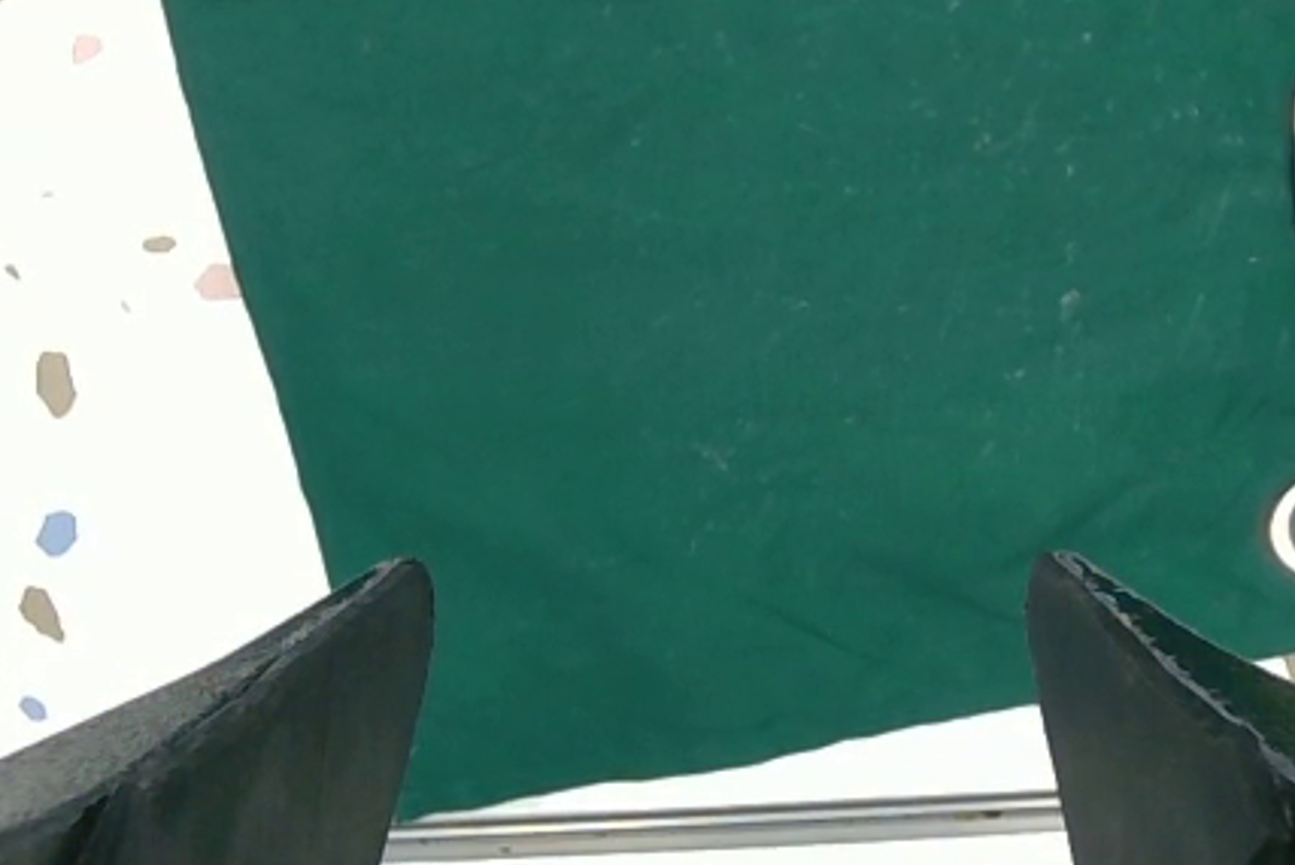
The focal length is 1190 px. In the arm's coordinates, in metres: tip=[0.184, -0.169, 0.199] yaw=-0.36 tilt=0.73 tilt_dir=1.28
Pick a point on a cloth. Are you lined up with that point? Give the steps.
Cloth: pixel (738, 65)
Spot straight below the gripper: (799, 392)
Error right in the picture ≈ -0.017 m
Error up in the picture ≈ 0.089 m
Picture right, in the arm's axes = (cos(yaw), sin(yaw)) = (cos(-0.36), sin(-0.36)) = (0.936, -0.352)
Picture up, in the arm's axes = (-sin(yaw), cos(yaw)) = (0.352, 0.936)
Move = error right × picture right + error up × picture up = -0.017 × (0.936, -0.352) + 0.089 × (0.352, 0.936) = (0.015, 0.089) m
Goal = tip + move = (0.184, -0.169) + (0.015, 0.089) = (0.199, -0.080) m
Distance to move = √(0.015² + 0.089²) = 0.090 m
Lined up (within 0.02 m)? 0.090 ≥ 0.02, so no
